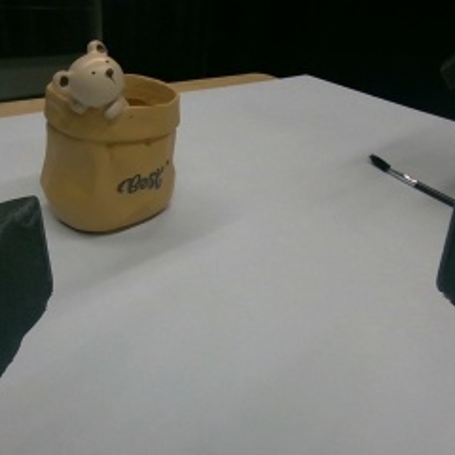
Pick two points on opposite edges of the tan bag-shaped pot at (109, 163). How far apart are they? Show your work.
Physical span ≈ 7.2 cm
Edges: (47, 150), (172, 156)
Span in pixels = √((172 - 47)² + (156 - 150)²) = 125 px
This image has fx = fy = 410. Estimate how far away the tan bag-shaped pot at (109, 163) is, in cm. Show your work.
Depth = focal length · physical span / span in pixels = 410 · 7.2 / 125 = 23.6 cm
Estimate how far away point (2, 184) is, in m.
0.289
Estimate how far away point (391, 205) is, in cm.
33.3
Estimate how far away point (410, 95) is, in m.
1.043
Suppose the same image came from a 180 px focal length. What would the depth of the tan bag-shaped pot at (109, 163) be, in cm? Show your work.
Depth = focal length · physical span / span in pixels = 180 · 7.2 / 125 = 10.4 cm
